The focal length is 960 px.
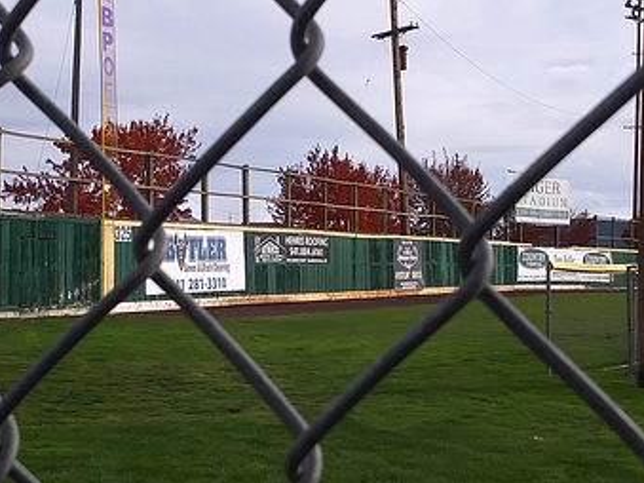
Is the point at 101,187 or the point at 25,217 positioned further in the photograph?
the point at 101,187

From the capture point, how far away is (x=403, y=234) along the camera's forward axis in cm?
3313

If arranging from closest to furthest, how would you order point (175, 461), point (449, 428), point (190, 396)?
point (175, 461) < point (449, 428) < point (190, 396)

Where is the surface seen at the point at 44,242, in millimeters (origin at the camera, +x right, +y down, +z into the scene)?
(-5824, 22, 19961)

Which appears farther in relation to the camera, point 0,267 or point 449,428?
point 0,267

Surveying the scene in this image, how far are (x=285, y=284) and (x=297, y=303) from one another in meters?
0.69

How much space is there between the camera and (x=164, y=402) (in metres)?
9.49

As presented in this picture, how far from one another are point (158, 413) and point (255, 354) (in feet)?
15.4

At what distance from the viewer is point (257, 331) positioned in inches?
684

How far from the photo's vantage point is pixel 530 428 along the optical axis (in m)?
8.24

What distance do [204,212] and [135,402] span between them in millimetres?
14805

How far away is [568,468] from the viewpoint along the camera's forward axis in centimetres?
679

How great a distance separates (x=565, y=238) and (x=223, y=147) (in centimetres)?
5988

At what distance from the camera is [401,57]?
32818mm

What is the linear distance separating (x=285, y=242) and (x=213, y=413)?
17948 mm

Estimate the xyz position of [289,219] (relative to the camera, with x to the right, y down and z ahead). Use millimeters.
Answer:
(-937, -626, 27672)

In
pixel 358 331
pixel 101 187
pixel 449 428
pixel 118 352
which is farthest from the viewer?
pixel 101 187

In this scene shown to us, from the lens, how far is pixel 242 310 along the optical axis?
78.0ft

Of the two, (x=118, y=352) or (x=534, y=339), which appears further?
(x=118, y=352)

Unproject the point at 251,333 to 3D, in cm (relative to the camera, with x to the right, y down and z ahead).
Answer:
(-124, 162, 1689)

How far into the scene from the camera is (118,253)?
21.8m

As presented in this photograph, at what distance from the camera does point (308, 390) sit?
1030cm

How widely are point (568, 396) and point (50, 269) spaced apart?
13274 millimetres
